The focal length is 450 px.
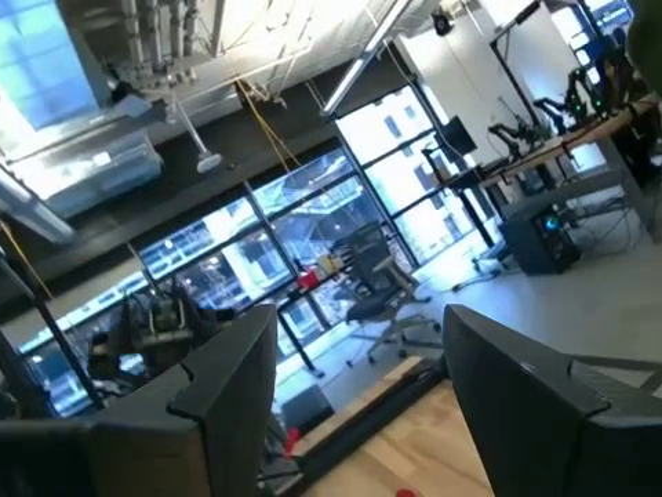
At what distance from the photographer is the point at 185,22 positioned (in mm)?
2957

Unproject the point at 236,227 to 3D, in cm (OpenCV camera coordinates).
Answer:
(-100.9, -23.0, 480.3)

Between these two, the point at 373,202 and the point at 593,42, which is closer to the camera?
the point at 593,42

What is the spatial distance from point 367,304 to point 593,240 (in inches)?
76.18

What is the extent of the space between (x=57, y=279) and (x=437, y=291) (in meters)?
3.801

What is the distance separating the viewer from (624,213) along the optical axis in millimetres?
3599

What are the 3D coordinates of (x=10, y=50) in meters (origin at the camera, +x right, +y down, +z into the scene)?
(-1.535, -0.947, 2.112)

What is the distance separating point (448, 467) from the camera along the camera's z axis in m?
0.540

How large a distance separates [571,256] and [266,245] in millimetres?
2894

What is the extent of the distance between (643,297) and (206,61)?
3.461 metres

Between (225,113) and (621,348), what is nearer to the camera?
(621,348)

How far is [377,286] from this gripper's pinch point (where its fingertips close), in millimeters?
3861

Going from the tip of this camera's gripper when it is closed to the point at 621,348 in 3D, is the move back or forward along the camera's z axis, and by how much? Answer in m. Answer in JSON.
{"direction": "forward", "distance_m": 2.044}

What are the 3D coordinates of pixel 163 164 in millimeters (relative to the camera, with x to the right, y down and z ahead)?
(-1759, -877, 4693)

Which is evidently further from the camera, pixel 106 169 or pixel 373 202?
pixel 373 202

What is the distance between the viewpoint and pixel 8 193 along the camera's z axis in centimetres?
300.7

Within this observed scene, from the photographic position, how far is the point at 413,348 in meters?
3.761

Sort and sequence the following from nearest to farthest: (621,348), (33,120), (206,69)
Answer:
(621,348) → (33,120) → (206,69)

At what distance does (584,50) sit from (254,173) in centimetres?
333.3

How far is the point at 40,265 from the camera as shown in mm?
4275

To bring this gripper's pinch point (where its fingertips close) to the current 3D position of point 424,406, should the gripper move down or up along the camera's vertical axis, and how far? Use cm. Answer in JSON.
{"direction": "down", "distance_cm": 23.5}

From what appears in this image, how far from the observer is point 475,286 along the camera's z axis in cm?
435.5

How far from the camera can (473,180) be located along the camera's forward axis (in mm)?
3998

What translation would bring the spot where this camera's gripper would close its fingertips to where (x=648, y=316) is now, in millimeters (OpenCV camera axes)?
(1600, 328, 2157)

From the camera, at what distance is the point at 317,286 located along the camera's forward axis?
4.287m

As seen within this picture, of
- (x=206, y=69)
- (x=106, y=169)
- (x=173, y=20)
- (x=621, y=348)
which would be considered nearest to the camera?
(x=621, y=348)

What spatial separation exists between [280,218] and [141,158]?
1.513 metres
